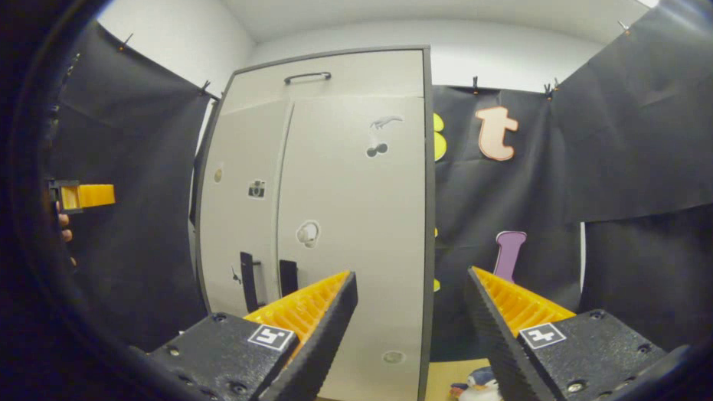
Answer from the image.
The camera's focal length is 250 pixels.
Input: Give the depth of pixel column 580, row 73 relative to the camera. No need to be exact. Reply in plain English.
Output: Roughly 528 millimetres.
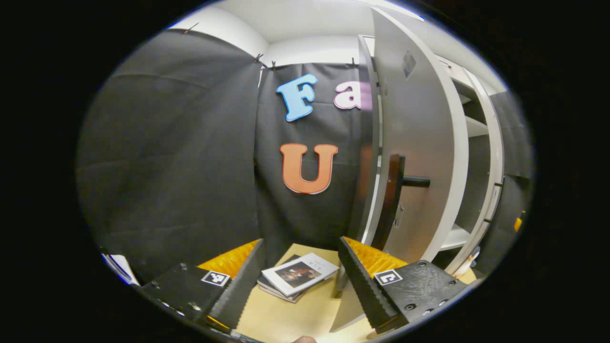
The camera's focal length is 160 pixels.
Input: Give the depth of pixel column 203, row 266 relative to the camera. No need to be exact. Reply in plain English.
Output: Roughly 68 millimetres.
